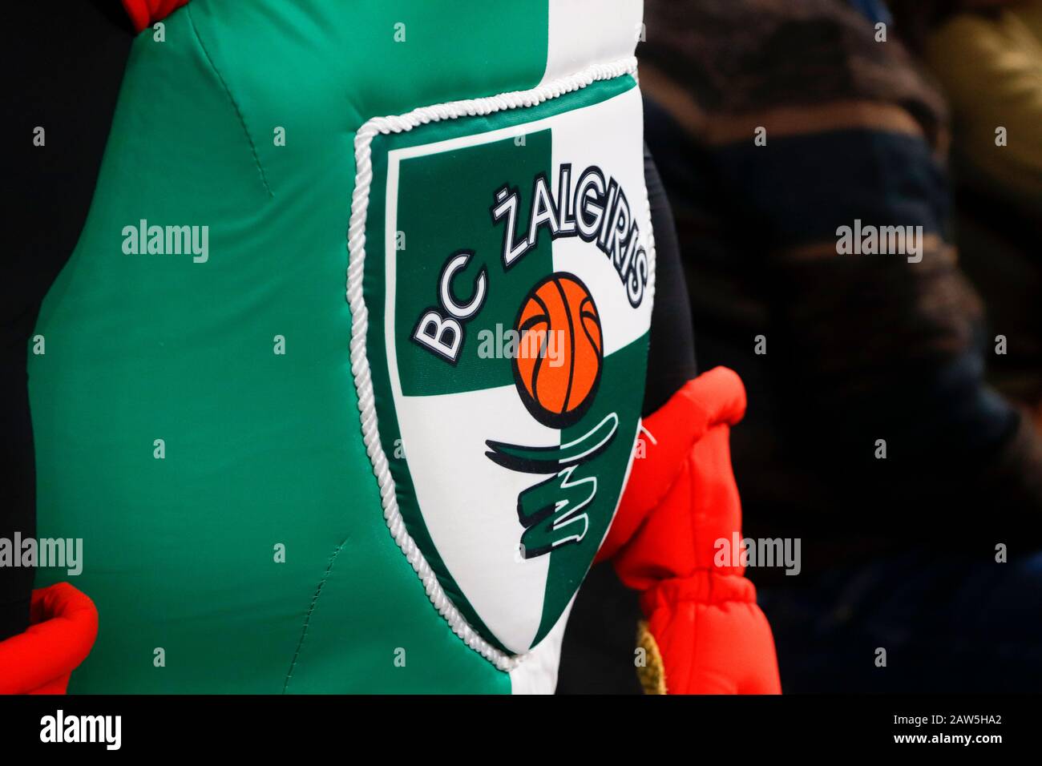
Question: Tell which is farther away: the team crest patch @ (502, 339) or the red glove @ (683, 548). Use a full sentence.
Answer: Measured from the camera, the farther of the team crest patch @ (502, 339) and the red glove @ (683, 548) is the red glove.

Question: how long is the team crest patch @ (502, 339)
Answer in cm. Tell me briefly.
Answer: Tip to tip, the team crest patch @ (502, 339) measures about 33.3cm.

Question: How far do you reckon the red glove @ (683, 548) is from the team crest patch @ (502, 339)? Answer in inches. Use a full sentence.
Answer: The 3D distance between the red glove @ (683, 548) and the team crest patch @ (502, 339) comes to 11.6in.

